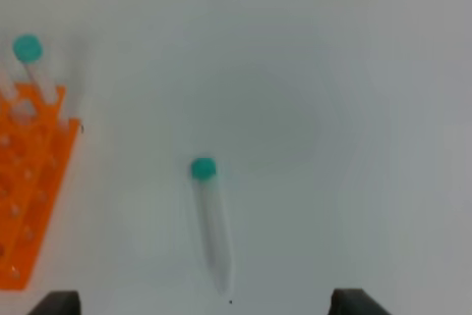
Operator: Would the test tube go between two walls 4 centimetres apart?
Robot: yes
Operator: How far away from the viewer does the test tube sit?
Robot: about 49.5 centimetres
